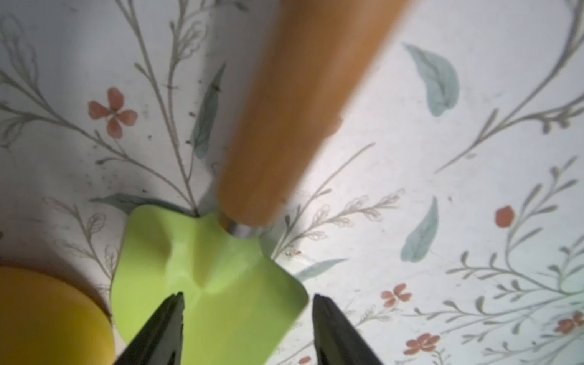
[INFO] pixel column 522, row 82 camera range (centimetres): 9.2
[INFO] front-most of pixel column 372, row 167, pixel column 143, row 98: pixel column 143, row 98
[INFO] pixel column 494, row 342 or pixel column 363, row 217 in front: pixel column 363, row 217
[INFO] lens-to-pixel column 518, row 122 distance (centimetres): 9.9
